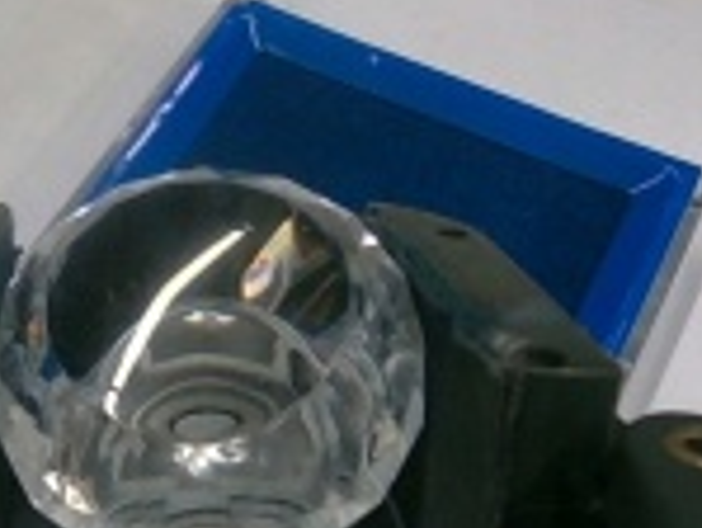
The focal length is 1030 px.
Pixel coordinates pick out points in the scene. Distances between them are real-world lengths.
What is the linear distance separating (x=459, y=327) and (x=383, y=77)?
102mm

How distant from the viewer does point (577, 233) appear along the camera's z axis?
0.554ft

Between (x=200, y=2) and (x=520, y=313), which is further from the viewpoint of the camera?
(x=200, y=2)

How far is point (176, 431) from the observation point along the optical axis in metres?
0.08

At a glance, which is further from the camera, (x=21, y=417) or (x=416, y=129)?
(x=416, y=129)

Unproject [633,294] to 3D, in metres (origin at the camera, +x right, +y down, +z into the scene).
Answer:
(0.040, 0.005, 0.163)

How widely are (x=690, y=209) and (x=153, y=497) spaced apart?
0.12 m

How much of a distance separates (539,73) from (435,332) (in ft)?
0.42

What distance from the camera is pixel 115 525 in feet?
0.27

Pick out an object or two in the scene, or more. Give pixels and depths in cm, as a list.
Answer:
- stamp (209, 506): 8.1 cm

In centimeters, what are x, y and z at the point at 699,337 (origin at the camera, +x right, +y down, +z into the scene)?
(5.4, 1.2, 17.8)

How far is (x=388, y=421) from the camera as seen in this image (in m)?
0.09

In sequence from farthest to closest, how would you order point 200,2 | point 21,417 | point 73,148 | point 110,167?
1. point 200,2
2. point 73,148
3. point 110,167
4. point 21,417

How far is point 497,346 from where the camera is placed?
0.273 feet

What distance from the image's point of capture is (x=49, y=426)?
3.19 inches

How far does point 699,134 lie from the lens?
0.20m

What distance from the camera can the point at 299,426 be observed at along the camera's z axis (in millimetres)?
83
